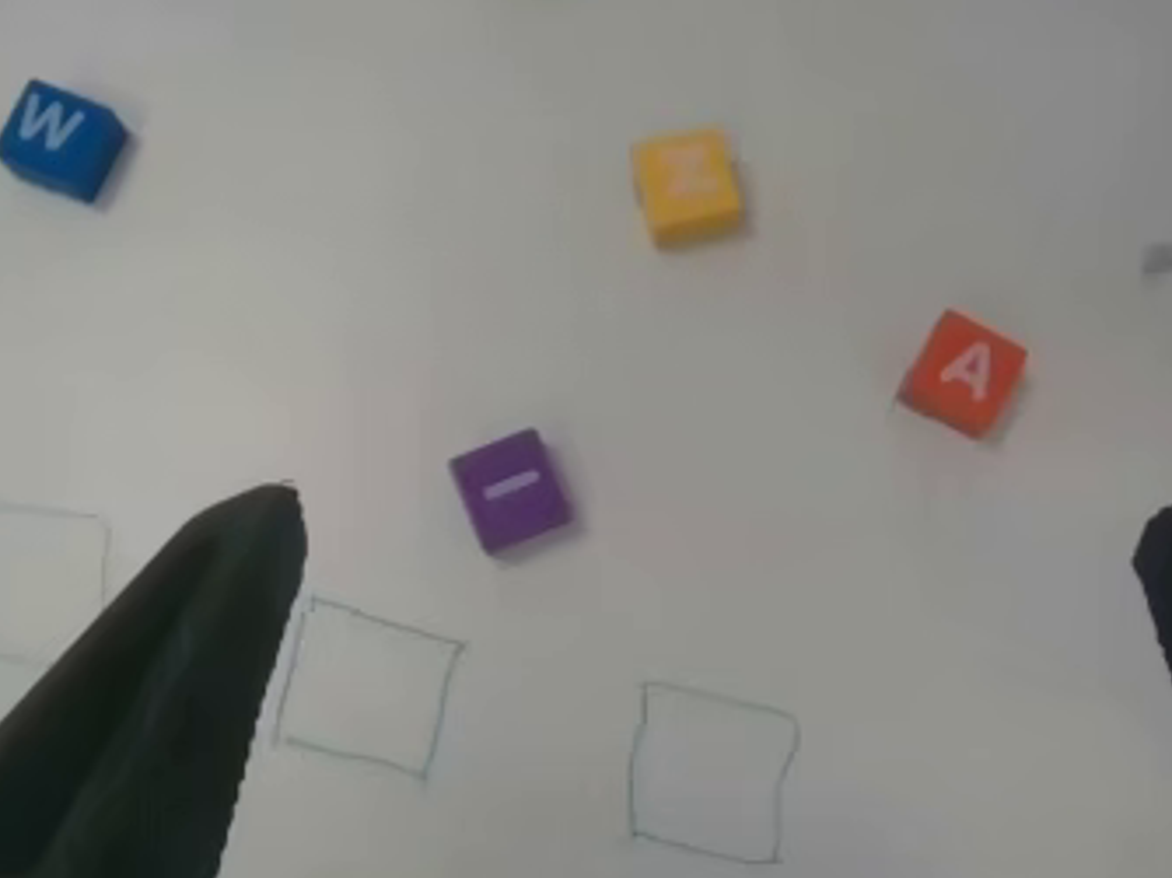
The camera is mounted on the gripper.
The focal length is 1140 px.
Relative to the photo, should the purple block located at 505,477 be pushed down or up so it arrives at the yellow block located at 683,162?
up

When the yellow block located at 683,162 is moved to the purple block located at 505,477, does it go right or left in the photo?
left

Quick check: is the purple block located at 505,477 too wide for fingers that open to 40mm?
no

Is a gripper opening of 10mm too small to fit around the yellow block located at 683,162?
yes

